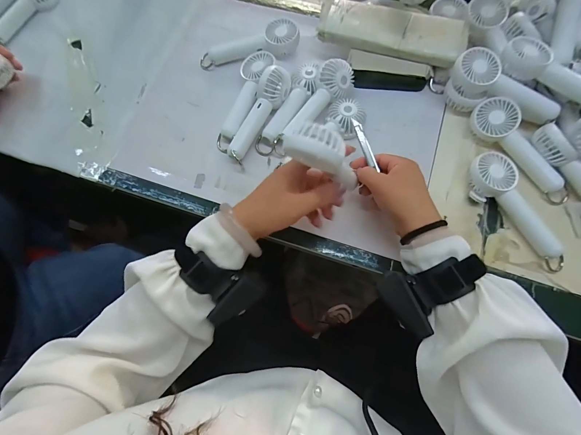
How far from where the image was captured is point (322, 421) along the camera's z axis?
257 millimetres

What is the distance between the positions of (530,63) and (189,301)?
511 mm

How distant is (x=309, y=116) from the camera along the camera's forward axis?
1.387ft

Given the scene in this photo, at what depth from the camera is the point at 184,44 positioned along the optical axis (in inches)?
20.03

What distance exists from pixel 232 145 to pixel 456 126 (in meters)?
0.333

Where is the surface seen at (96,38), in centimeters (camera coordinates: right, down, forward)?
(-33.6, -31.1, 50.7)

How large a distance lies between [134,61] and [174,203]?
0.272 meters

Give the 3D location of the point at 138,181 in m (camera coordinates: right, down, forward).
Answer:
(-0.222, -0.053, 0.425)

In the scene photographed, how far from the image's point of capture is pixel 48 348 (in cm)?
27.2

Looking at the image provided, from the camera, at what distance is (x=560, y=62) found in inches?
14.82

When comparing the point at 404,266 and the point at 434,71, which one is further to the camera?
the point at 434,71

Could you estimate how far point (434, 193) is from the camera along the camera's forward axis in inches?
15.84

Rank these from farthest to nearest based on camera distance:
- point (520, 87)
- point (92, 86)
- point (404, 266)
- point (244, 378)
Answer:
1. point (92, 86)
2. point (520, 87)
3. point (404, 266)
4. point (244, 378)

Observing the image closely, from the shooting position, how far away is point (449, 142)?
1.402 feet

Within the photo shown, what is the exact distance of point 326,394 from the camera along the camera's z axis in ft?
1.023

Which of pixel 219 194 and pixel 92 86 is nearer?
pixel 219 194

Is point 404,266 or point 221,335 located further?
point 221,335

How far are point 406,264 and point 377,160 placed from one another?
0.445 feet

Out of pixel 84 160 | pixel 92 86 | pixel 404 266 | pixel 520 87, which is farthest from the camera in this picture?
pixel 92 86

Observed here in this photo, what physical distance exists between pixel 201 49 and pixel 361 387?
2.397ft

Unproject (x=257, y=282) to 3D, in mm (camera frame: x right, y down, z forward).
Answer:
(-36, 72, 323)

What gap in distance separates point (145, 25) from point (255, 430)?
63.1cm

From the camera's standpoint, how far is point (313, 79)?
1.429 feet
